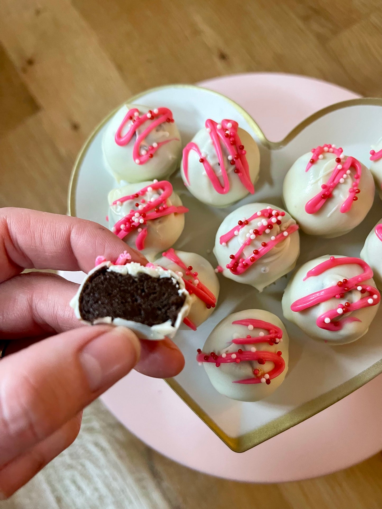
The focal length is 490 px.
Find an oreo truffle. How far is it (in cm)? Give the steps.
Pixel: (134, 299)
Edges: (78, 292), (189, 306)
Apparent span = √((189 - 78)² + (306 - 292)²) = 112 px
Actual span ≈ 3.3 cm
Distance from the camera = focal length · actual span / apparent span = 490 · 3.3 / 112 = 14.4 cm
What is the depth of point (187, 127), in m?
0.23
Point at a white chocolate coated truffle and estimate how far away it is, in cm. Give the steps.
Pixel: (251, 349)
Edges: (230, 398), (264, 311)
Apparent span = √((264 - 230)² + (398 - 311)²) = 93 px
Actual span ≈ 3.7 cm
Distance from the camera = focal length · actual span / apparent span = 490 · 3.7 / 93 = 19.5 cm
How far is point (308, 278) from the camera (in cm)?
19.7
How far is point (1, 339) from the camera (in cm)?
19.2
